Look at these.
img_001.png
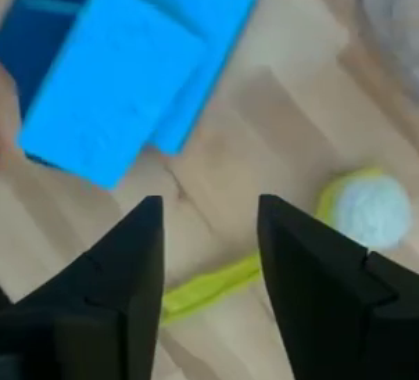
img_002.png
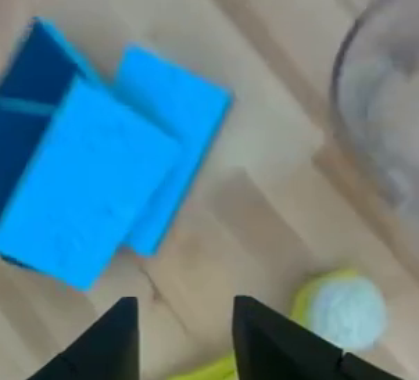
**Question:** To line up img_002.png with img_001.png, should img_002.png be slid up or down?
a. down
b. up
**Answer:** b. up

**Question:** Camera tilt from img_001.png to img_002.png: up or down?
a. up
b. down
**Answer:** a. up

